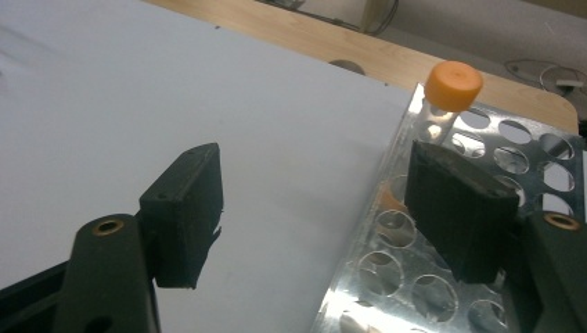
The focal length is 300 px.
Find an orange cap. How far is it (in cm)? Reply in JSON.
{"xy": [456, 79], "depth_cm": 12.2}
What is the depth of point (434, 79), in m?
0.125
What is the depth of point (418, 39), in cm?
151.9
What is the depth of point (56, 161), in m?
0.240
